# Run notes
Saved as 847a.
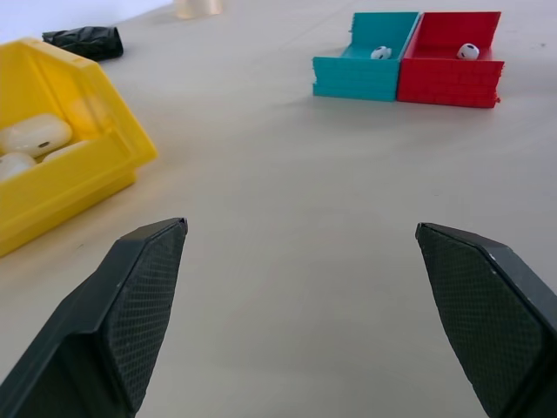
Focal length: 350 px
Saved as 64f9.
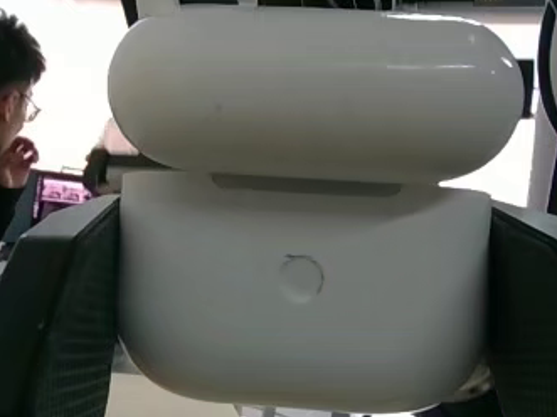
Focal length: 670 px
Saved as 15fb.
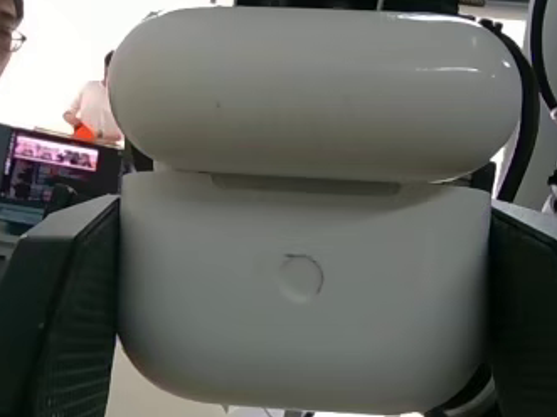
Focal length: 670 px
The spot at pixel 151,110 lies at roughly 8 cm from the camera.
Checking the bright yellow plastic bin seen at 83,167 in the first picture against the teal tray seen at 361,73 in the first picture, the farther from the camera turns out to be the teal tray.
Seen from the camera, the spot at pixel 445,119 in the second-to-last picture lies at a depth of 8 cm.
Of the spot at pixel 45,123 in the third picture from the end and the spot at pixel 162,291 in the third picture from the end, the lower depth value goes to the spot at pixel 162,291 in the third picture from the end.
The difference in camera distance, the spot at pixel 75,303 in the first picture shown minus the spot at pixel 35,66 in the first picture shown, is -22 cm.
